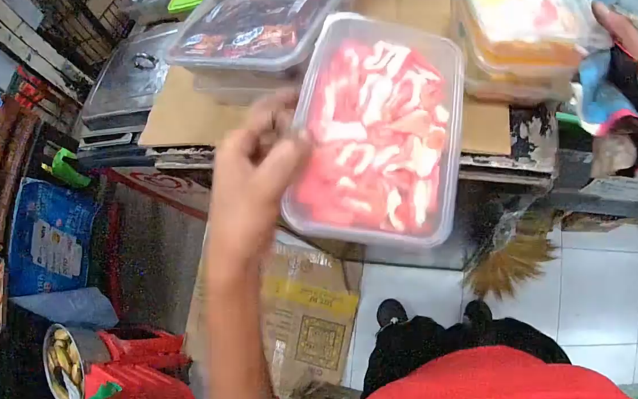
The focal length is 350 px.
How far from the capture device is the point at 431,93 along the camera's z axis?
246mm

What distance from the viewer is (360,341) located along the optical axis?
4.210ft

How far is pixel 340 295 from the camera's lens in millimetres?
1361

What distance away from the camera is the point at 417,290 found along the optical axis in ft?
4.108

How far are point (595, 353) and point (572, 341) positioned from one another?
4.51 inches

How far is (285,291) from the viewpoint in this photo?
4.762ft

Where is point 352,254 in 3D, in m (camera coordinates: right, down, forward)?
(0.128, 0.211, 1.337)

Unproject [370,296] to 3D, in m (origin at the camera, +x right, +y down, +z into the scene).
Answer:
(0.192, 0.377, 1.328)

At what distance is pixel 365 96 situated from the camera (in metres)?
0.249

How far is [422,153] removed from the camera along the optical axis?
23.9 centimetres

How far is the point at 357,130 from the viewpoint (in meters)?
0.245

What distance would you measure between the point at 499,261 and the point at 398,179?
3.725 feet

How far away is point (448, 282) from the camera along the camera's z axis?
1222 mm

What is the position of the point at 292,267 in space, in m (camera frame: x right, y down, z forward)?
(-0.115, 0.281, 1.459)
